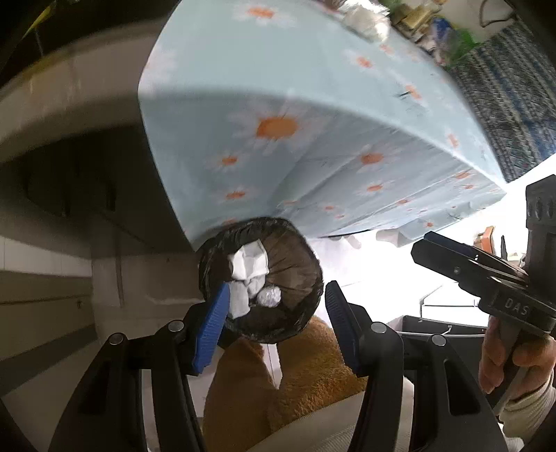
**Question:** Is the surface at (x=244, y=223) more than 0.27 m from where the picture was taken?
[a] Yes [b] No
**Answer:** [a] Yes

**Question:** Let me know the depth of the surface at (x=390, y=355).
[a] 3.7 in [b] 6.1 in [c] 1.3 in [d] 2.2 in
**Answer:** [d] 2.2 in

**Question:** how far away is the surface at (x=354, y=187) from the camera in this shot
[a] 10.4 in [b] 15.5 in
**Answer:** [a] 10.4 in

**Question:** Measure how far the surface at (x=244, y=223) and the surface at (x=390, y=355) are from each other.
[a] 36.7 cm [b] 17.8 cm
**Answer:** [a] 36.7 cm

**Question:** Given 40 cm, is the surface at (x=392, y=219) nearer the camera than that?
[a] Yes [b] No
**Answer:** [b] No

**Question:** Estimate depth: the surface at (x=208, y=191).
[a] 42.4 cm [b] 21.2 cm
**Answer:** [b] 21.2 cm

